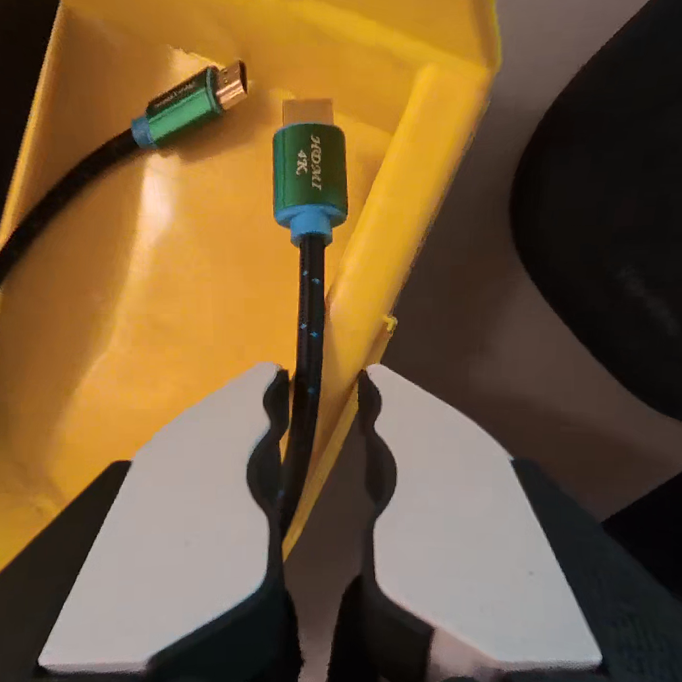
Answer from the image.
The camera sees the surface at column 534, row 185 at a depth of 0.170 meters.
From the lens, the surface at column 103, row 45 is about 0.202 meters away.
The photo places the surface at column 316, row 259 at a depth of 0.138 meters.
